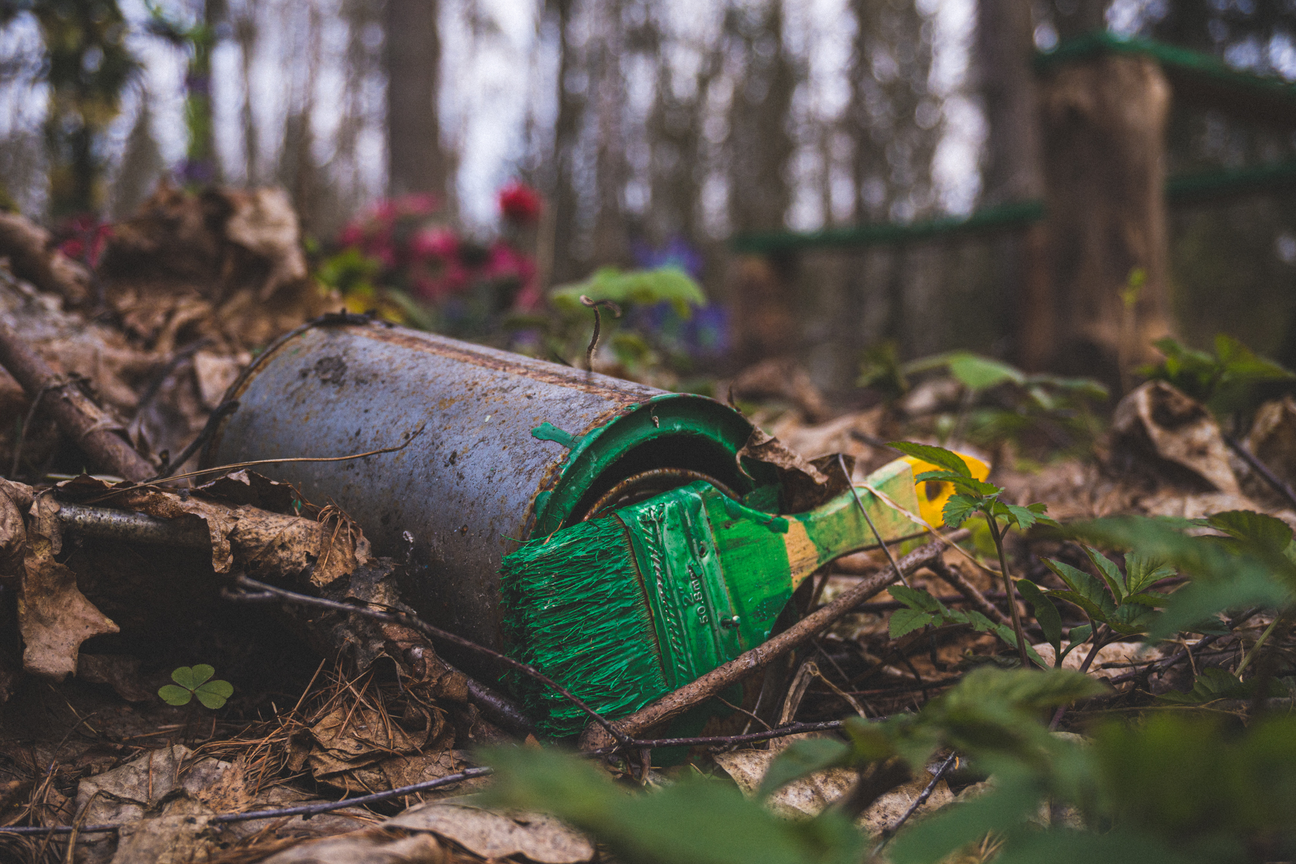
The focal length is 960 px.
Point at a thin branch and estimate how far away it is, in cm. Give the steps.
Position in the image: (420, 625)
Opposite edges: (241, 575), (630, 738)
Size in pixels = sqrt((630 - 241)^2 + (738 - 575)^2) = 422 px
Actual size ≈ 12.1 cm
Distance from the camera = focal length * actual size / size in pixels = 960 * 12.1 / 422 = 27.5 cm
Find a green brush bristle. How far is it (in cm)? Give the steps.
Position in the image: (580, 625)
Opposite edges: (565, 529), (583, 726)
Size in pixels = sqrt((583 - 565)^2 + (726 - 529)^2) = 198 px
Actual size ≈ 5.8 cm
Distance from the camera = focal length * actual size / size in pixels = 960 * 5.8 / 198 = 28.1 cm
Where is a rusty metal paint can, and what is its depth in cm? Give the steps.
Position in the image: (462, 449)
Opposite edges: (221, 426), (762, 480)
Size in pixels = sqrt((762 - 221)^2 + (480 - 426)^2) = 544 px
Actual size ≈ 18.1 cm
Distance from the camera = focal length * actual size / size in pixels = 960 * 18.1 / 544 = 31.9 cm
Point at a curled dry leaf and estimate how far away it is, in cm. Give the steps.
Position in the image: (247, 529)
Opposite edges: (61, 483), (367, 560)
Size in pixels = sqrt((367 - 61)^2 + (560 - 483)^2) = 316 px
Actual size ≈ 9.7 cm
Distance from the camera = focal length * actual size / size in pixels = 960 * 9.7 / 316 = 29.5 cm
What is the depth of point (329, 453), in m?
0.342
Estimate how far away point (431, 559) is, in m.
0.303
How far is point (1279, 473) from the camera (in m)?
0.453
